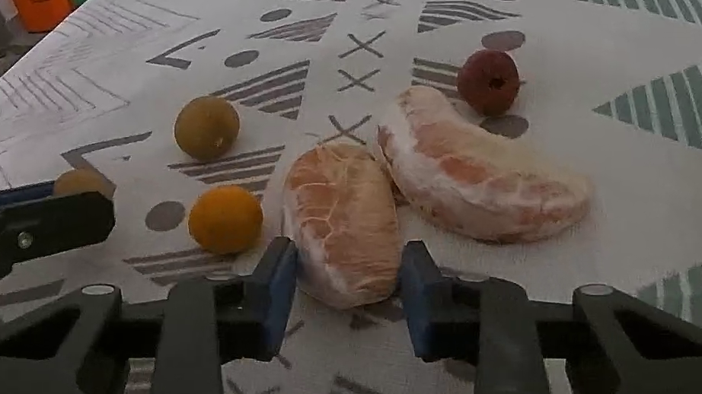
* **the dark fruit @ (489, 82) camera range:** 209 mm
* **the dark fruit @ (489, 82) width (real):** 23 mm
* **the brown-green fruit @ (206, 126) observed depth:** 225 mm
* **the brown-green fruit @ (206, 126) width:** 26 mm
